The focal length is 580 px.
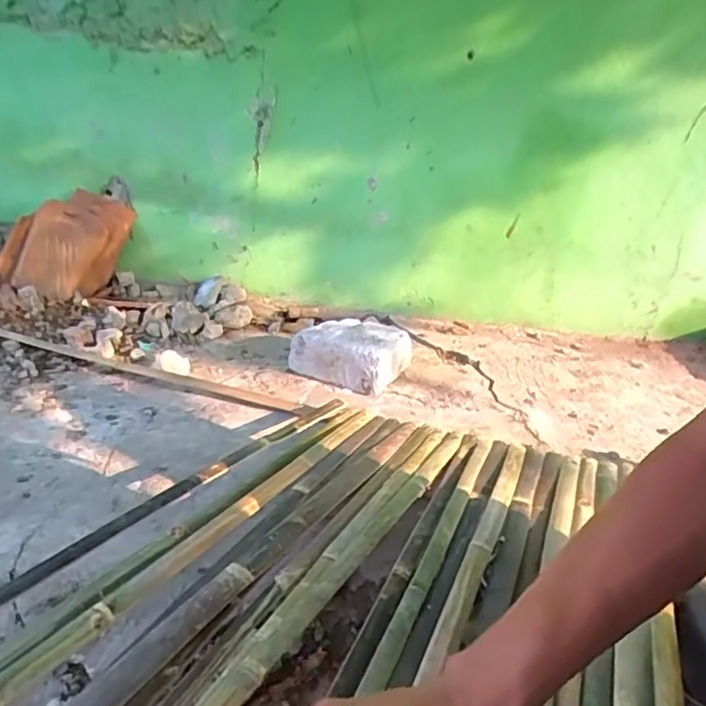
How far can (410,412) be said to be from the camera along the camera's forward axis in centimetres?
120.7

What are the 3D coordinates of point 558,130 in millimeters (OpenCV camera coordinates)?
(516, -559, 1461)

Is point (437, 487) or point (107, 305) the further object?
point (107, 305)

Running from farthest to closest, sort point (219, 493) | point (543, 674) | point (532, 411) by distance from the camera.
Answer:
point (532, 411) > point (219, 493) > point (543, 674)

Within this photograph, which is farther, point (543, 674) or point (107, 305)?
point (107, 305)

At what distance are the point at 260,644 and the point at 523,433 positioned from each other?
29.15 inches

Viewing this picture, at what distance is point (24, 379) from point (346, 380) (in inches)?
27.59

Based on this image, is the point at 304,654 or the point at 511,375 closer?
the point at 304,654

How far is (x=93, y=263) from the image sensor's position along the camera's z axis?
1.637m

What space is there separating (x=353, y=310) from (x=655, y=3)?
1045 millimetres

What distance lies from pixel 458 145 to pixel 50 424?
116.6 centimetres

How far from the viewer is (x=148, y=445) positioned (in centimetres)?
104.6

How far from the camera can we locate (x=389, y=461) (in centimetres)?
95.8

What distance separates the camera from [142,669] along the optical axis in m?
0.531

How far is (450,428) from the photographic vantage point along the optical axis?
1.118 m

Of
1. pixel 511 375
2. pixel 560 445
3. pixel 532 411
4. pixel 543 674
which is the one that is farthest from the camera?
pixel 511 375

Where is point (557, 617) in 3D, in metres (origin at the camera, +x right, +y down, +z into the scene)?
(0.130, 0.169, 0.371)

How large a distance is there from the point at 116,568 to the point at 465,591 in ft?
1.407

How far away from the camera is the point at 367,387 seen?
127.1 cm

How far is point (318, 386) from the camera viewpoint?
51.87 inches

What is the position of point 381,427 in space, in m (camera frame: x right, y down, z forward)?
(0.053, 0.138, 1.081)

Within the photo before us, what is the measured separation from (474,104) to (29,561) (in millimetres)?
1353

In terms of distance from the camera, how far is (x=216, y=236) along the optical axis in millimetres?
1746
